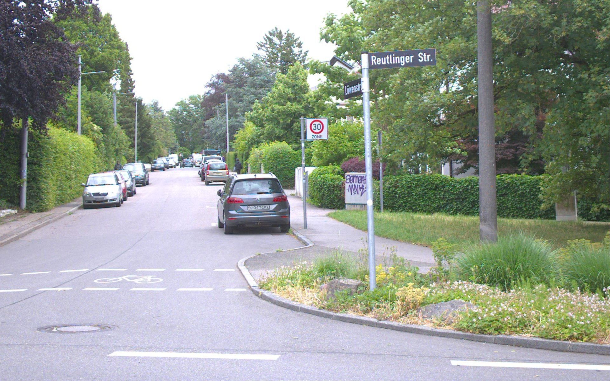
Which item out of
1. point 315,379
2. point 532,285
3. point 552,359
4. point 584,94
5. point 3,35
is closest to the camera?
point 315,379

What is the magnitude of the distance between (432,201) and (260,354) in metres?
28.5

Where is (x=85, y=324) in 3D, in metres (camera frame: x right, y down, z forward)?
(-2.44, 1.54, 12.24)

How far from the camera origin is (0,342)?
1075 cm

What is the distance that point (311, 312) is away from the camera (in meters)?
13.0

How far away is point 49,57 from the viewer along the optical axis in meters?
37.8

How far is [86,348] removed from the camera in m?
10.4

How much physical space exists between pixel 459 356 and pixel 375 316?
2.28m

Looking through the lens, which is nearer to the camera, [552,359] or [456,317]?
[552,359]

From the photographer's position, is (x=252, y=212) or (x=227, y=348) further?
(x=252, y=212)

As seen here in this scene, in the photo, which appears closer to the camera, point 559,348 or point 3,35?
point 559,348

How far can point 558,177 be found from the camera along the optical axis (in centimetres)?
3673

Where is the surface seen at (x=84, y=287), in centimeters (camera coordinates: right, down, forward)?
(-335, 154, 1671)

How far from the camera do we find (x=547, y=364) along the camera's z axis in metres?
9.68

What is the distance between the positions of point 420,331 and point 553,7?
11.9 metres

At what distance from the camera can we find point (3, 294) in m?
16.0

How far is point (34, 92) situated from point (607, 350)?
103 ft

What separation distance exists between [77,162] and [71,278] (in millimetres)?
33474

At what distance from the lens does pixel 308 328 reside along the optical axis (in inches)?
469

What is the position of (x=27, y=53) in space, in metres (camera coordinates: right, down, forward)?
(-9.39, -4.50, 37.05)

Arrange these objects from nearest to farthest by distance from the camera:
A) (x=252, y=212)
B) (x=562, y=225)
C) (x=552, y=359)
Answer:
1. (x=552, y=359)
2. (x=252, y=212)
3. (x=562, y=225)

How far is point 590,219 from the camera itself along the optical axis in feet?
109

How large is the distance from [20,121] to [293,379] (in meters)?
33.0
